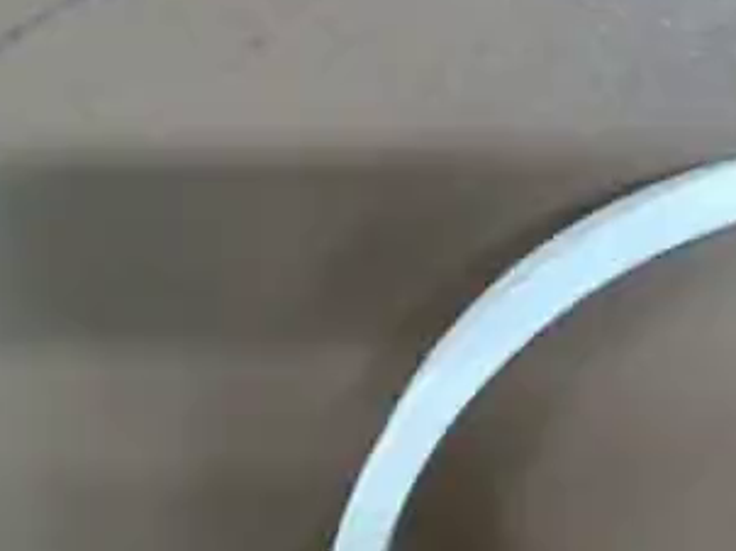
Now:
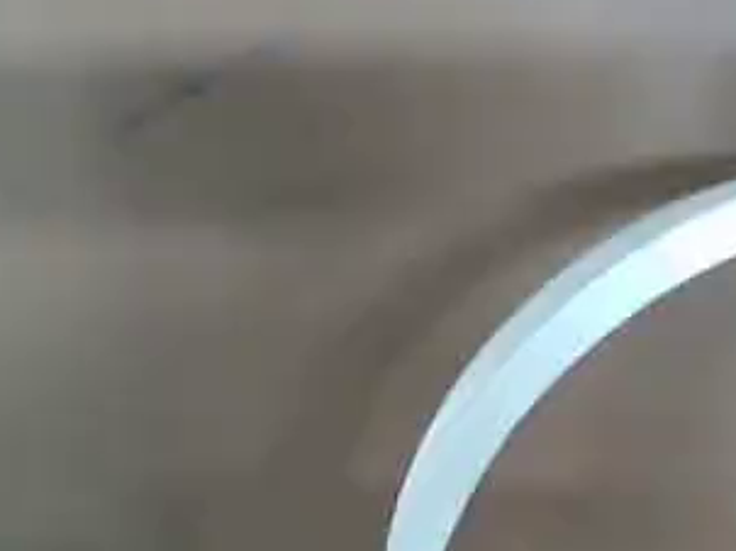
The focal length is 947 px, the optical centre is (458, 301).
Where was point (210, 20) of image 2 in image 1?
out of view
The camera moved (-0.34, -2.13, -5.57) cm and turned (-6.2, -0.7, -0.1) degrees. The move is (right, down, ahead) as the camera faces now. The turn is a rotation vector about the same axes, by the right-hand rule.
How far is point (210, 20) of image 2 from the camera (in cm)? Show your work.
In image 1: out of view, so can't triangulate
Depth ≈ 18.3 cm
